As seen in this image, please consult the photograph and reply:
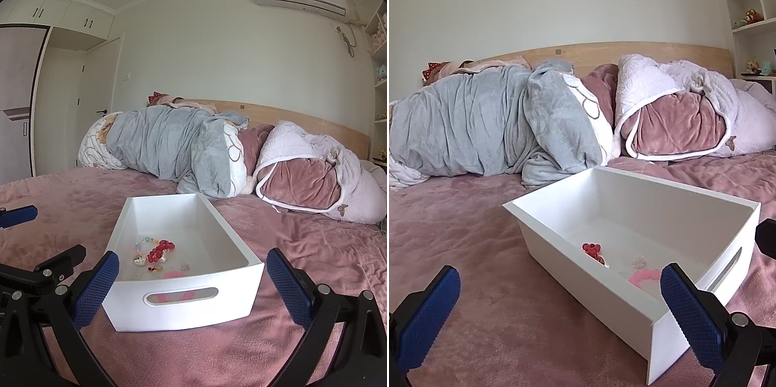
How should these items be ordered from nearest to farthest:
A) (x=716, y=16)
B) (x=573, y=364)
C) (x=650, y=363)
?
(x=650, y=363), (x=573, y=364), (x=716, y=16)

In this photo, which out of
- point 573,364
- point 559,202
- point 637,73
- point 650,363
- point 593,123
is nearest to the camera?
point 650,363

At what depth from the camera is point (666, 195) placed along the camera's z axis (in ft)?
1.048

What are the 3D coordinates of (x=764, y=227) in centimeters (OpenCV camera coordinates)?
(8.9, 1.6, 9.7)

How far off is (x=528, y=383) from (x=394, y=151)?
3.013 feet

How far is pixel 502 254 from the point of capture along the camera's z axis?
15.61 inches

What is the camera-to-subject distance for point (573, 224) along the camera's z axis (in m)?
0.437

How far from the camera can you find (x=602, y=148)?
2.261 feet

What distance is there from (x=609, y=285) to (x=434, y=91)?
0.988m

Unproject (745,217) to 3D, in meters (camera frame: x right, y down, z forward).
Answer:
(0.176, 0.024, 0.226)

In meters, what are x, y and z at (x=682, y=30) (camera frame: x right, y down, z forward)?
(0.611, -0.948, 1.152)

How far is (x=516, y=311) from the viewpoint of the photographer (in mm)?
272

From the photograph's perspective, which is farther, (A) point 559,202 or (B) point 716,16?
(B) point 716,16

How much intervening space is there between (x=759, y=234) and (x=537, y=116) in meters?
0.672

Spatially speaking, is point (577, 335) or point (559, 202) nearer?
point (577, 335)

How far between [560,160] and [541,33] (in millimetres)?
977

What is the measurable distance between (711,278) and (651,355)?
0.072 metres

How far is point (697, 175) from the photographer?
72.6 centimetres

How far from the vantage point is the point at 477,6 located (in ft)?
3.648

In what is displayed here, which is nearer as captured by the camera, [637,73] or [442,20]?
[637,73]

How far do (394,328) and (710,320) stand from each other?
0.105 m

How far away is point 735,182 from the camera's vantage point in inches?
26.05

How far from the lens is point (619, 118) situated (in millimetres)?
790
